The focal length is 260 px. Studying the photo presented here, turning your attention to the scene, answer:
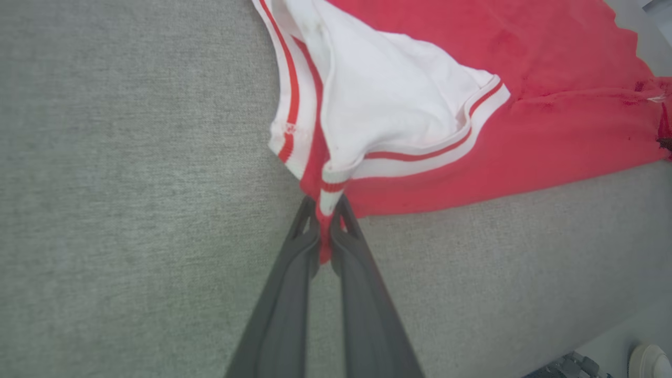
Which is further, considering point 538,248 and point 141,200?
point 538,248

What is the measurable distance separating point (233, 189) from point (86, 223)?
0.065 metres

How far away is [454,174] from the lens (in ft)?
0.519

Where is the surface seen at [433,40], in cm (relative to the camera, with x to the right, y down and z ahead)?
(7.3, -10.4, 18.8)

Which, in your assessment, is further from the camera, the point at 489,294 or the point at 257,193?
the point at 489,294

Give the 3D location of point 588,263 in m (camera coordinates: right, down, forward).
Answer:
(0.191, 0.063, 0.184)

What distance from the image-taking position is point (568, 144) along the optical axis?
196 millimetres

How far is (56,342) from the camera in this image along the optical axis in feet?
0.326

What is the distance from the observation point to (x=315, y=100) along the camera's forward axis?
131mm

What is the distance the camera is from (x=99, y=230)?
11.2 cm

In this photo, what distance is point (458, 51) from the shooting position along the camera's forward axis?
19.2cm

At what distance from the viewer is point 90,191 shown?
114 millimetres

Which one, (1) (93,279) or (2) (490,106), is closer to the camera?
(1) (93,279)

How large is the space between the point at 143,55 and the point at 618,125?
36.4 cm

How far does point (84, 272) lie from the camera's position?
4.22 inches

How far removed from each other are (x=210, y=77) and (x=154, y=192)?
68 mm

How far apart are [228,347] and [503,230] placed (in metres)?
0.174
